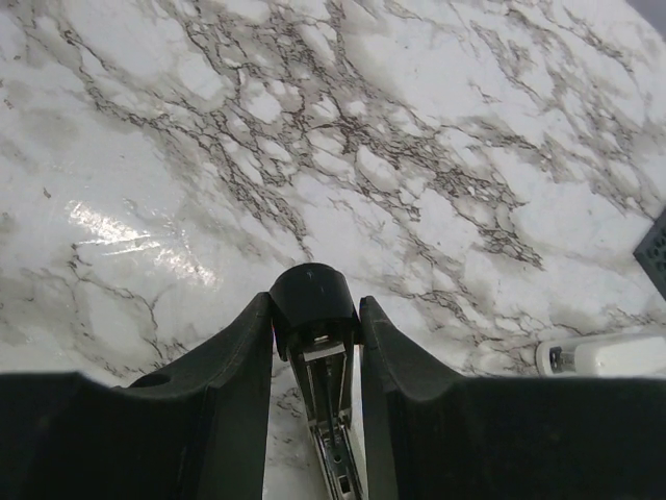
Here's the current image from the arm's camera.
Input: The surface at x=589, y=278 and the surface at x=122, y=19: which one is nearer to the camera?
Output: The surface at x=122, y=19
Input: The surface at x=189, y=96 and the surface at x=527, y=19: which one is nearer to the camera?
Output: The surface at x=189, y=96
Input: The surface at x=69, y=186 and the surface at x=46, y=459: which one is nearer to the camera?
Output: The surface at x=46, y=459
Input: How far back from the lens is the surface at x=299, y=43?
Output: 29.0 centimeters
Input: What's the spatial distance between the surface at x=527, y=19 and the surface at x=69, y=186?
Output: 40.1 centimeters
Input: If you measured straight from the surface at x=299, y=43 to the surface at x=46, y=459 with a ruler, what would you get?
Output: 30.6 centimeters
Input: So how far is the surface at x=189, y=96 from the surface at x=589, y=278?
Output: 35.3 centimeters
